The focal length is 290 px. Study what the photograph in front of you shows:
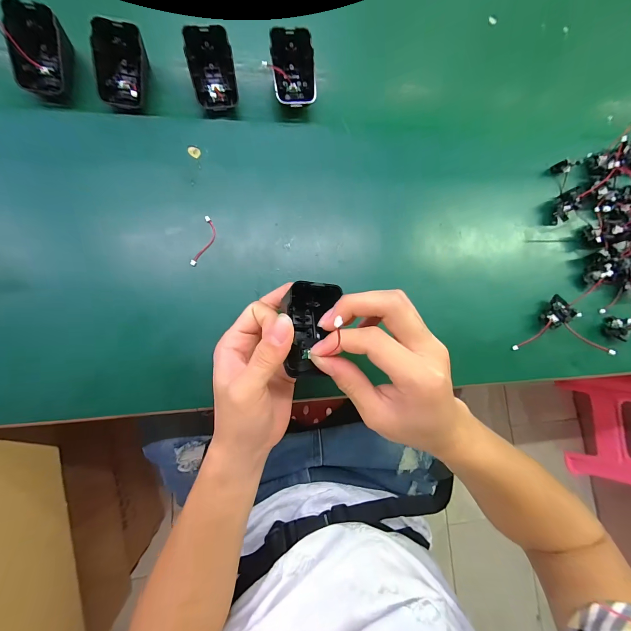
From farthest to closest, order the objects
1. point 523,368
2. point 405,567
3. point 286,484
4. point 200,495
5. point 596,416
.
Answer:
point 596,416 > point 286,484 > point 523,368 > point 405,567 > point 200,495

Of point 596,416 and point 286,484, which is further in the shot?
point 596,416

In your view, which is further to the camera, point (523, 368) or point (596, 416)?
point (596, 416)

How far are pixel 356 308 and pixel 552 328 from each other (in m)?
0.277

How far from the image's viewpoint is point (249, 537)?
0.341 meters

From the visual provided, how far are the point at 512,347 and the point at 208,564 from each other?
36.6 centimetres

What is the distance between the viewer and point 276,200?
0.310 m

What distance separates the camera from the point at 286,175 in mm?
315

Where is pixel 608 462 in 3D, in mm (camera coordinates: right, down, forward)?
(996, 502, 994)

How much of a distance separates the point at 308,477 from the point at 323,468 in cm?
2.4

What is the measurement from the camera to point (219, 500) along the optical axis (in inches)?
9.09

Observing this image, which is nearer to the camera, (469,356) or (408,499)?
(469,356)

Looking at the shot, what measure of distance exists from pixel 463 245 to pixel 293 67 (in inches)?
10.77

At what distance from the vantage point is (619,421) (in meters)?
0.956

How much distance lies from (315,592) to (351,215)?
0.377m

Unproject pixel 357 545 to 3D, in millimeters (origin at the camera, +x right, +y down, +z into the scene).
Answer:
(43, 235, 298)

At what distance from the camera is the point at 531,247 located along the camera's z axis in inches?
13.83

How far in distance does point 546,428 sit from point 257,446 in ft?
5.011

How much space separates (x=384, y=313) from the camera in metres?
0.183

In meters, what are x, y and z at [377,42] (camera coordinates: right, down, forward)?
(0.148, -0.658, 0.704)

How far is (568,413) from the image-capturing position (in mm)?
1178

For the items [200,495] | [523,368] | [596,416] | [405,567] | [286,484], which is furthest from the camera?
[596,416]

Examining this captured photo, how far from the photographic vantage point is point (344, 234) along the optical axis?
317 mm
